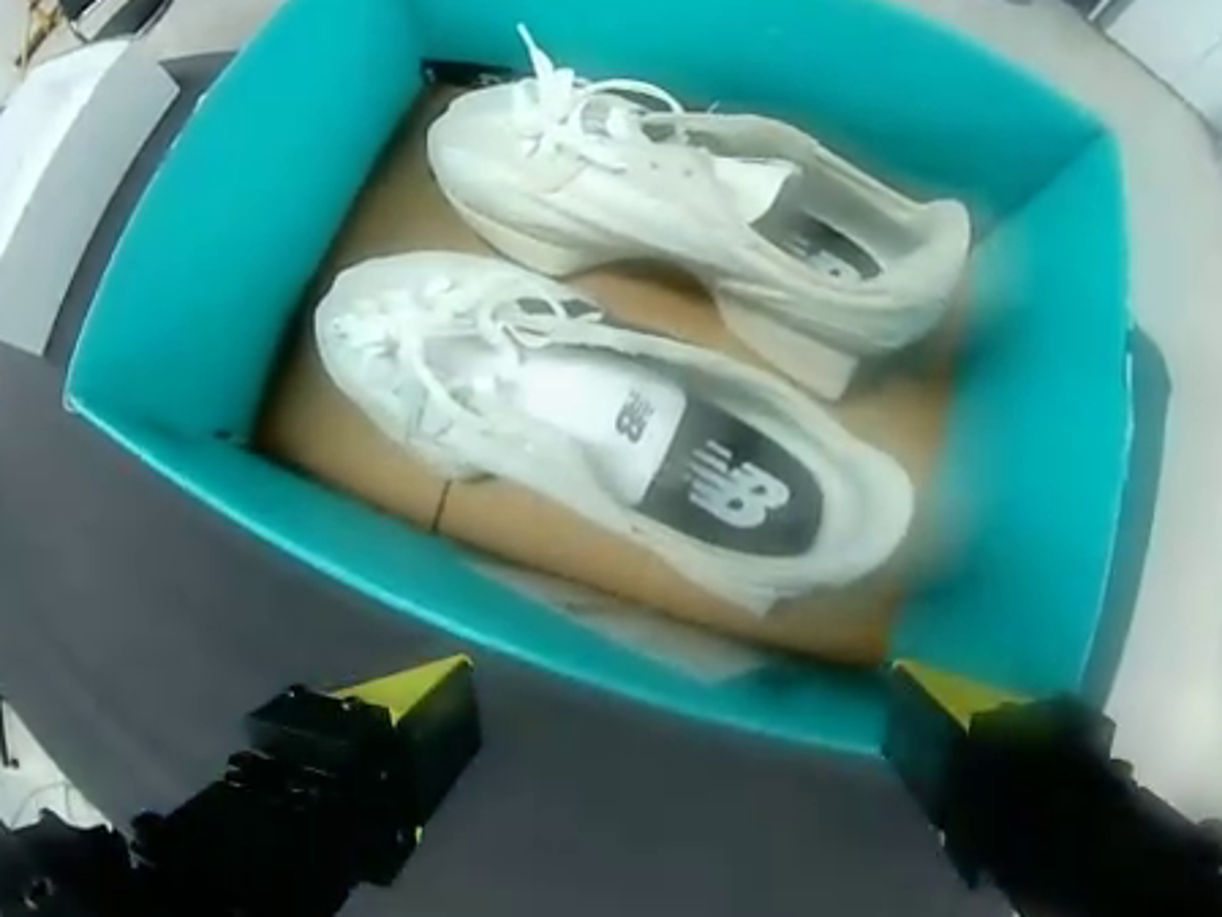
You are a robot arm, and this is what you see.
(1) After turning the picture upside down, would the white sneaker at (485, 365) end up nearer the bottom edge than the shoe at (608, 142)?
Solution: No
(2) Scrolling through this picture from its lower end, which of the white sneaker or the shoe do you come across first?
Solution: The white sneaker
